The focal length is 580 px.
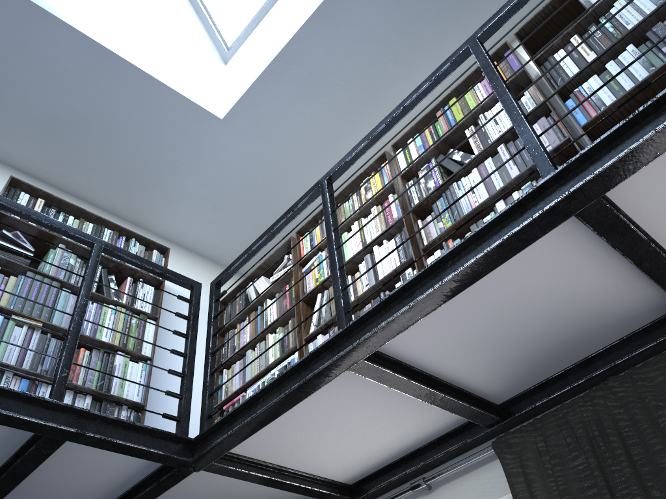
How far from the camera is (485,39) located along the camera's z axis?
2.10m

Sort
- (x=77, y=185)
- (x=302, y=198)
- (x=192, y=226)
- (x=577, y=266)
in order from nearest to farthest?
(x=577, y=266) → (x=302, y=198) → (x=77, y=185) → (x=192, y=226)

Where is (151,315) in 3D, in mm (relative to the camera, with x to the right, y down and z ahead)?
(-1075, 527, 3407)

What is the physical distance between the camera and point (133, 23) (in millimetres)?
3599

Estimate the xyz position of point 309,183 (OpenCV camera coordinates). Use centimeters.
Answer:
(-17, -30, 407)

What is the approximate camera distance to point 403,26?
3.32m

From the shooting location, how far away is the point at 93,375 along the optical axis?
298 centimetres

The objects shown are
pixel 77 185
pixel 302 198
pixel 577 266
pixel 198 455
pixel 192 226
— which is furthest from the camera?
pixel 192 226

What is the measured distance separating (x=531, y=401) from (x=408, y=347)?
65 cm

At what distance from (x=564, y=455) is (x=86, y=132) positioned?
3.17 m

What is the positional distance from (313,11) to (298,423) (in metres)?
2.19

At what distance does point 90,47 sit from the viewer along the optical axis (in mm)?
3228

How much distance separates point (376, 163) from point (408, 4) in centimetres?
92

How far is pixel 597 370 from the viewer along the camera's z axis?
213 cm

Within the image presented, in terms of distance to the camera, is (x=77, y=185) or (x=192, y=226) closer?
(x=77, y=185)

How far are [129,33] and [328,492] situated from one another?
2.81 metres

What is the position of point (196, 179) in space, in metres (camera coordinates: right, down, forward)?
(-0.94, -0.32, 3.94)

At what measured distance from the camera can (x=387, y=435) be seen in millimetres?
2443

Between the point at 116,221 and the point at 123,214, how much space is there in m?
0.07

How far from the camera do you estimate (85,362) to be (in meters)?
2.98

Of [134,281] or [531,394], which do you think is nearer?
[531,394]

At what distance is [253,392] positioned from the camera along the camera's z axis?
3453mm

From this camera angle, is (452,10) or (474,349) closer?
(474,349)
